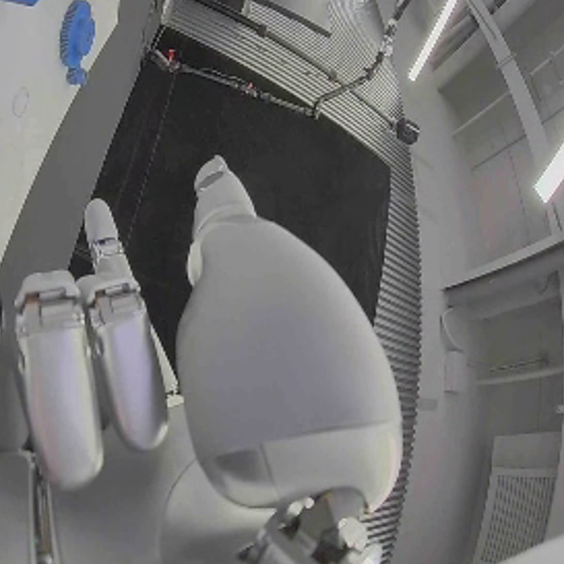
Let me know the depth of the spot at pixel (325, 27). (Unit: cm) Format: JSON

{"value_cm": 62.2}

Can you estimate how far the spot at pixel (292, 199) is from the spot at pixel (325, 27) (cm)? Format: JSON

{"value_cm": 57.6}

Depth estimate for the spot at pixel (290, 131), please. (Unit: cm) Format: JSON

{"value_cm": 115.9}

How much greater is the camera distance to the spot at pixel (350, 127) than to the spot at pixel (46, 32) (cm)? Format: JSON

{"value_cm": 128.4}

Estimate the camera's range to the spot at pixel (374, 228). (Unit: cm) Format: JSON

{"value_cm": 137.1}

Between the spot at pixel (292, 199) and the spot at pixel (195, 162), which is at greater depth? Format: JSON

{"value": "spot at pixel (292, 199)"}

